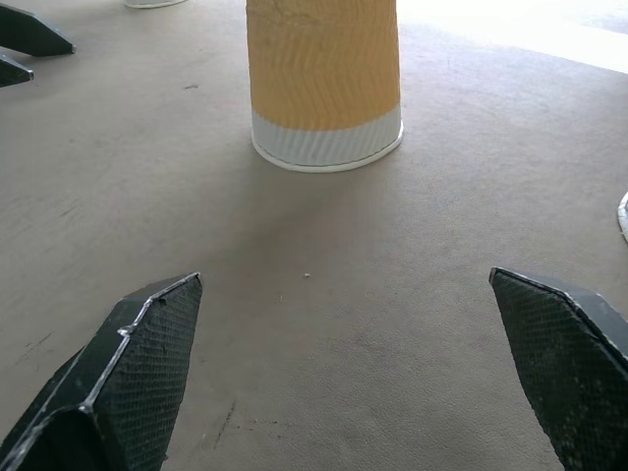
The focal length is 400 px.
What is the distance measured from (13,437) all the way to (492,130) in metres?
0.211

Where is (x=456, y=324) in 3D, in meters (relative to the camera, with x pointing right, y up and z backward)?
(0.045, -0.028, -0.128)

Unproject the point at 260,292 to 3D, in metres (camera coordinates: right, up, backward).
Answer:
(-0.019, -0.020, -0.143)

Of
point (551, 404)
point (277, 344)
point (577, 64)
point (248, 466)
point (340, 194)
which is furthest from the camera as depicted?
point (577, 64)

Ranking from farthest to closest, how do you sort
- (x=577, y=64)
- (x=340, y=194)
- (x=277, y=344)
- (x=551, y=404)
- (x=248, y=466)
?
(x=577, y=64) > (x=340, y=194) > (x=277, y=344) > (x=248, y=466) > (x=551, y=404)

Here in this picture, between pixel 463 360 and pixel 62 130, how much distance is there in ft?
0.780

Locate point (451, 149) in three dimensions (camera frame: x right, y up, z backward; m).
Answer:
(0.065, 0.041, -0.193)

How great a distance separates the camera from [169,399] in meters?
0.077

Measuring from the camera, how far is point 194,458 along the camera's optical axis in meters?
0.106

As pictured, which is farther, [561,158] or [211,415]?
[561,158]

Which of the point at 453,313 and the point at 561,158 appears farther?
the point at 561,158

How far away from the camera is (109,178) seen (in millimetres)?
195

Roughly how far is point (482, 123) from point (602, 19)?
0.560ft

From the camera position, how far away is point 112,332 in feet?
0.220

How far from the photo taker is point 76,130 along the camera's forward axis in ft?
0.747

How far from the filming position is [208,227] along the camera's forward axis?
166 mm

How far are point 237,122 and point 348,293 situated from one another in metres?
0.129

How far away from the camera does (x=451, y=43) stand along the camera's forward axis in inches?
10.73

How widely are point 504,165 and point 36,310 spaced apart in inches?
7.79

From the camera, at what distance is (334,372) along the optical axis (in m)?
0.121

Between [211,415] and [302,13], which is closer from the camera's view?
[211,415]

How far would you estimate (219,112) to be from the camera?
0.229 meters

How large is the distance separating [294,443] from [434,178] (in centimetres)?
12.2
